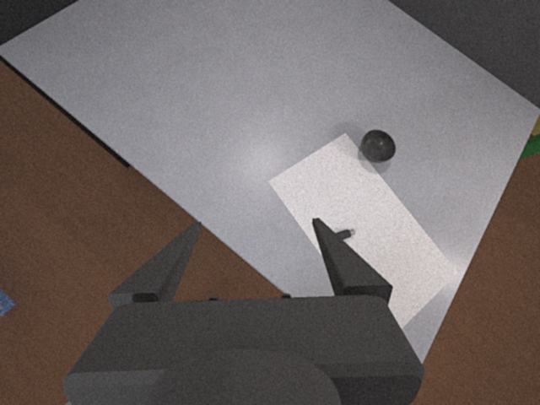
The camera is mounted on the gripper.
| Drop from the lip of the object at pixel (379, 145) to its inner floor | 31 mm |
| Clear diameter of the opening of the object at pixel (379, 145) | 79 mm |
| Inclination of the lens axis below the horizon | 73° |
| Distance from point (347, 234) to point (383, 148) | 241 mm |
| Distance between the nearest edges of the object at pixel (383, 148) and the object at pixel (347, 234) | 164 mm |
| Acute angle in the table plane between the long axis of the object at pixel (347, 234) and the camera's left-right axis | 17° |
